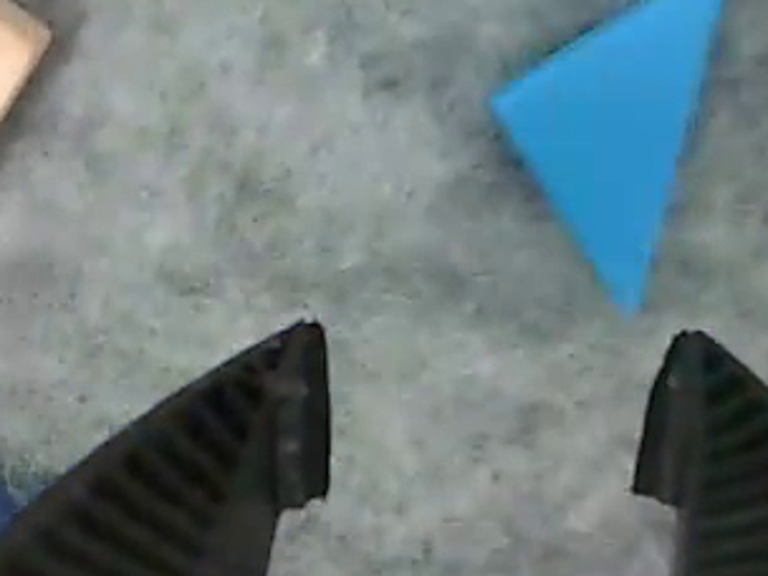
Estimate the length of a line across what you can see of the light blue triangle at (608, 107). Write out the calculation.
True span ≈ 2.3 cm
Endpoints: (515, 80), (687, 131)
Apparent span = √((687 - 515)² + (131 - 80)²) = 179 px
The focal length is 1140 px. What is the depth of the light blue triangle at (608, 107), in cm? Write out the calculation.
Distance = focal length · true span / apparent span = 1140 · 2.3 / 179 = 14.6 cm
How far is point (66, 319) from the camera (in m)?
0.155
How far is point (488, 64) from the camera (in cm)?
14.8
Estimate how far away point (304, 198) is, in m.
0.152
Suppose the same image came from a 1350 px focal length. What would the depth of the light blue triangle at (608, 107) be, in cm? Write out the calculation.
Distance = focal length · true span / apparent span = 1350 · 2.3 / 179 = 17.3 cm
